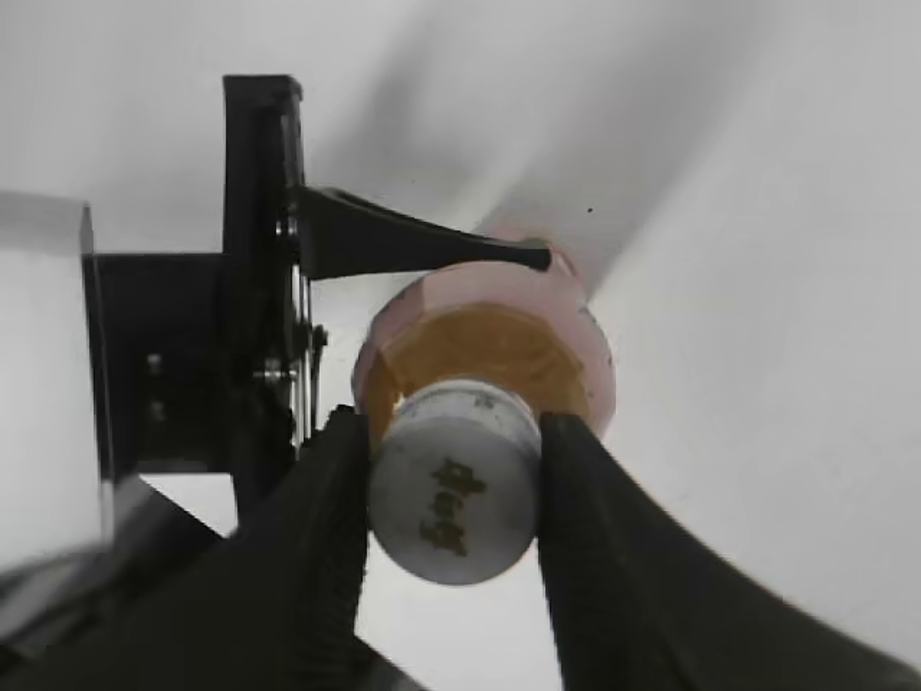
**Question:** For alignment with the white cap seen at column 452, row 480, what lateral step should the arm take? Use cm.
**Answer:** 0.1cm to the left

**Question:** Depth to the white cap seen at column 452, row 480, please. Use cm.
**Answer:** 10.4cm

